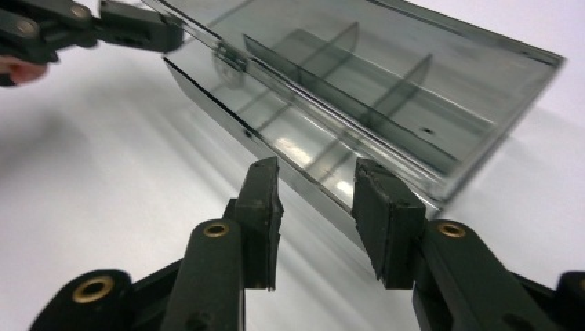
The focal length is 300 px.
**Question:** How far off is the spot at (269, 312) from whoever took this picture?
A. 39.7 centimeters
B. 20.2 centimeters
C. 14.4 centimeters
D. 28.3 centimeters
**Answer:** C

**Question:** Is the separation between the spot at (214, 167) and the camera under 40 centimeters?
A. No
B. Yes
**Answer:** B

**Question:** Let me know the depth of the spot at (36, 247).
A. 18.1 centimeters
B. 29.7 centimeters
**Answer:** A

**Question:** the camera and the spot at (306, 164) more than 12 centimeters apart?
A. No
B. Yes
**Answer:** B

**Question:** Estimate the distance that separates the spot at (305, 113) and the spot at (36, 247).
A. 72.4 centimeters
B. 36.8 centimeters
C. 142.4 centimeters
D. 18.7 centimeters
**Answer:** D

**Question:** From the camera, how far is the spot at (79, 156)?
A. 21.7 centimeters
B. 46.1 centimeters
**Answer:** A

